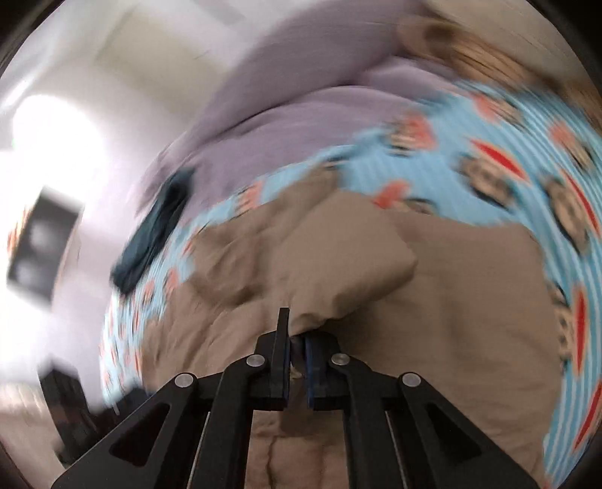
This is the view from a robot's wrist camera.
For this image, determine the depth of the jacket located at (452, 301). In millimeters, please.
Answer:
The depth is 135 mm.
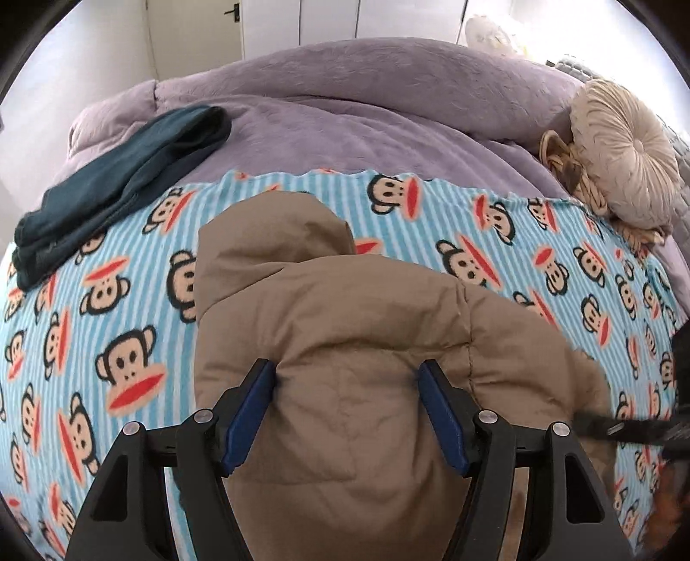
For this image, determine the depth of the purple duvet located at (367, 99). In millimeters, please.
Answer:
The depth is 444 mm.
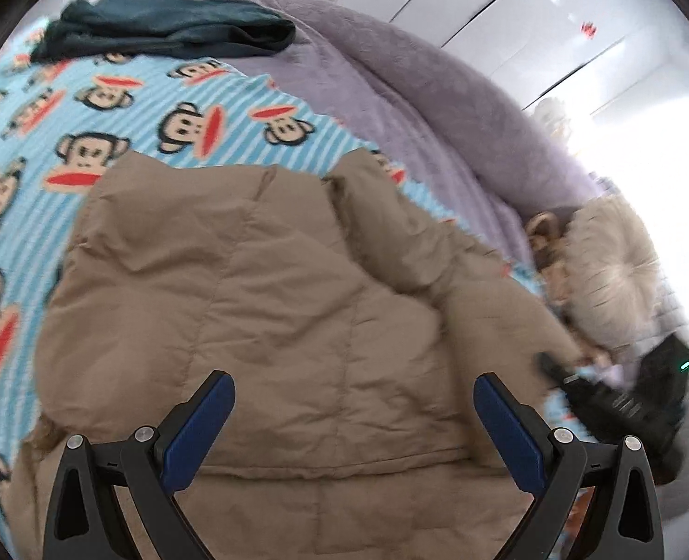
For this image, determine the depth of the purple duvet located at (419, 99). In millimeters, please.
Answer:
The depth is 513 mm.
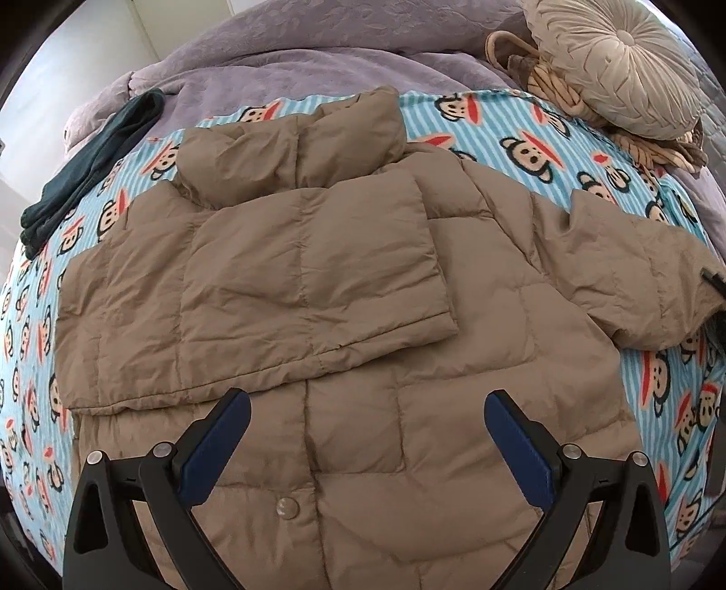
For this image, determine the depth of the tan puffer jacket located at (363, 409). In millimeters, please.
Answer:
The depth is 163 mm.
